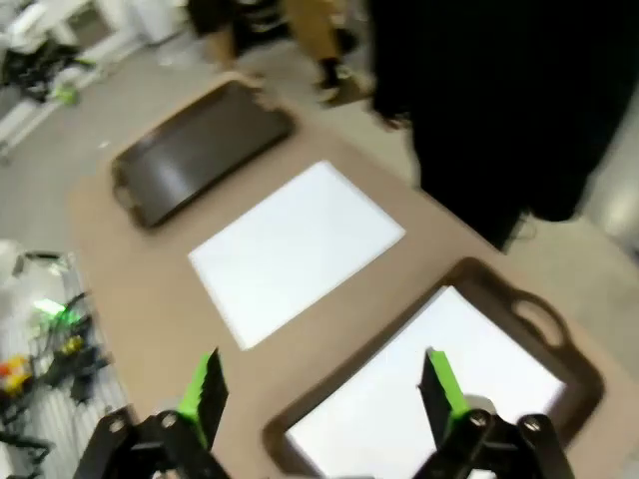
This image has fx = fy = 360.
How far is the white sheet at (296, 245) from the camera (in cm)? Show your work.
True size ≈ 30.2 cm
Opposite edges: (216, 304), (365, 196)
Size in pixels = √((365 − 216)² + (304 − 196)²) = 184 px
Depth = focal length × true size ÷ size in pixels = 360 × 30.2 ÷ 184 = 59.1 cm
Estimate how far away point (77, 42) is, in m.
2.84
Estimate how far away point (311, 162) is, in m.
0.66
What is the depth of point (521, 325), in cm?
43.9
